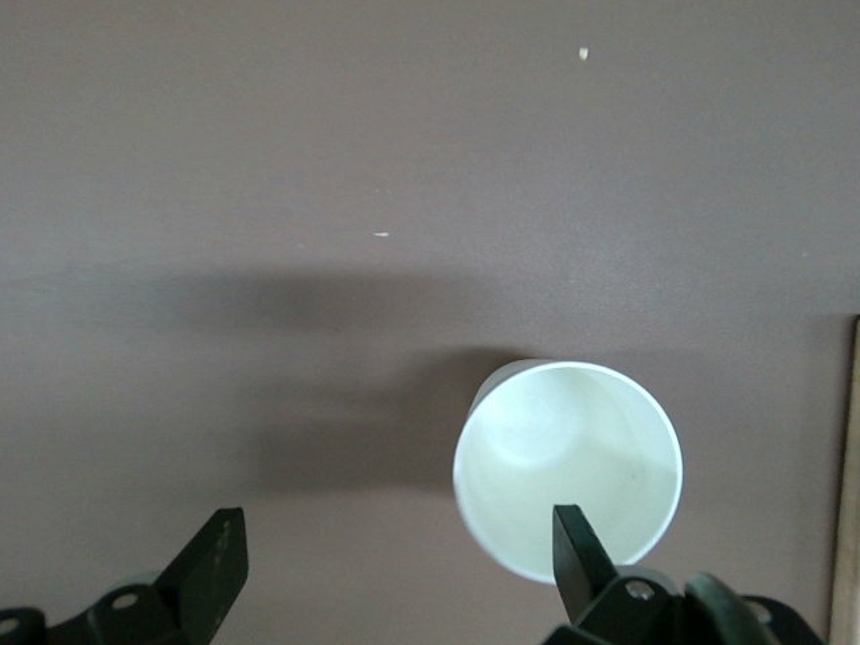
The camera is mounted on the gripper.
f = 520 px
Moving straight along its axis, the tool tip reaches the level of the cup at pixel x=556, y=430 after 8.4 cm.
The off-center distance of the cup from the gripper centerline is 7.1 cm to the right.
